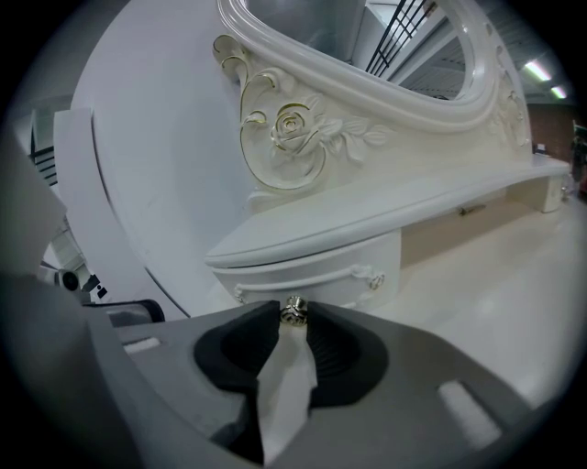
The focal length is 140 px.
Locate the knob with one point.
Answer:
(294,310)

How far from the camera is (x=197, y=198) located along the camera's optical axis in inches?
11.18

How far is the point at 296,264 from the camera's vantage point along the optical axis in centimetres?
10.2

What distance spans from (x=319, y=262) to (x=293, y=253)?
22mm

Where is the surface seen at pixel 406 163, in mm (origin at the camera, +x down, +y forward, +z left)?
(-103, 153, -163)

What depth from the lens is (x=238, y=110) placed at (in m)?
0.186

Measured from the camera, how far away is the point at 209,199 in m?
0.280

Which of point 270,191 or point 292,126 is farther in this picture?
point 270,191

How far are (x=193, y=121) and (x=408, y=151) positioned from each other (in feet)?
1.296

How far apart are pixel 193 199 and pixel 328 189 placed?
0.307 metres

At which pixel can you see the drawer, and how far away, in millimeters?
(321, 274), 102 millimeters

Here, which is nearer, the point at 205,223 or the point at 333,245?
the point at 333,245

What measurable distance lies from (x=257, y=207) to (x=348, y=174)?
0.508 ft

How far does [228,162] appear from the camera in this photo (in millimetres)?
236

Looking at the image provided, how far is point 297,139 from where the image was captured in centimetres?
15.2

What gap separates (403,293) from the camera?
0.381ft

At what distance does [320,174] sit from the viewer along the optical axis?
18.5 centimetres

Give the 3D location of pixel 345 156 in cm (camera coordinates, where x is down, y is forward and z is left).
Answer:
(-10.9, 17.0, -7.1)

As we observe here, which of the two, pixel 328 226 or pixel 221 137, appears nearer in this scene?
pixel 328 226
